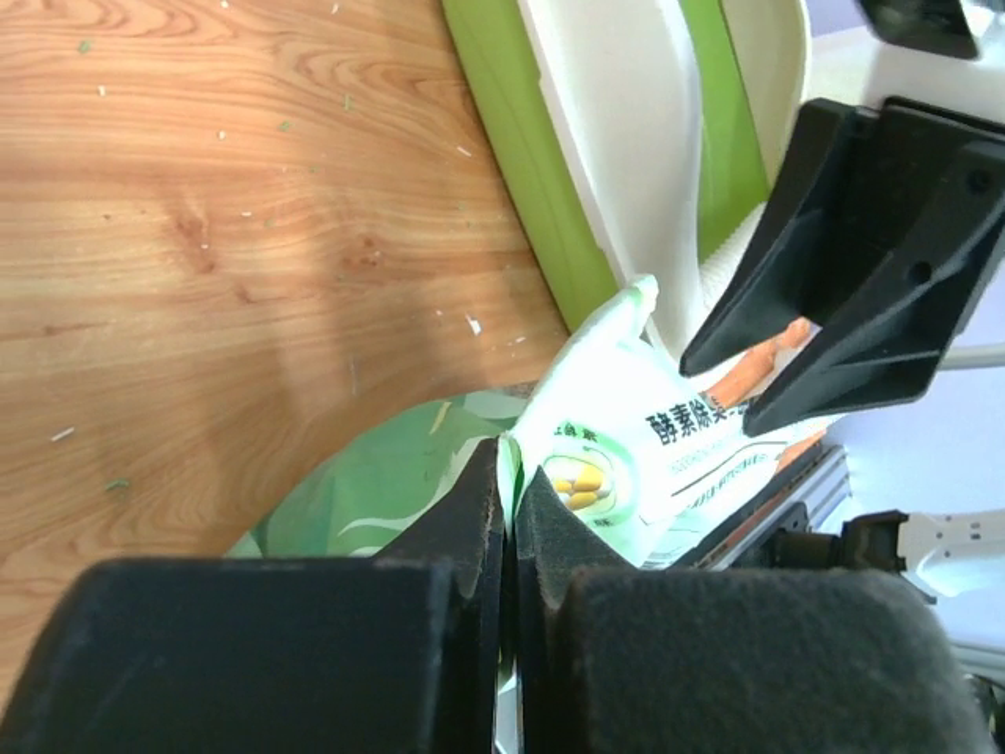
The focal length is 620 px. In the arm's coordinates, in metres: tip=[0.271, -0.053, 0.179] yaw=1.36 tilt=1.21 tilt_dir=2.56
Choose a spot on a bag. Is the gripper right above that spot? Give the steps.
Bag: pixel (644, 448)
Spot straight below the gripper: (237, 470)
Gap right in the image ~ 0.055 m
Gap up in the image ~ 0.006 m
Image right, in the arm's axes = (cos(yaw), sin(yaw)) = (cos(1.36), sin(1.36)) = (0.209, 0.978)
Image up, in the arm's axes = (-sin(yaw), cos(yaw)) = (-0.978, 0.209)
Move = gap right * image right + gap up * image up = 0.055 * (0.209, 0.978) + 0.006 * (-0.978, 0.209) = (0.006, 0.055) m
New position = tip + move = (0.271, -0.053) + (0.006, 0.055) = (0.277, 0.002) m
Length of the move = sqrt(0.006**2 + 0.055**2) = 0.055 m
Lined up (within 0.02 m)? 0.055 >= 0.02, so no
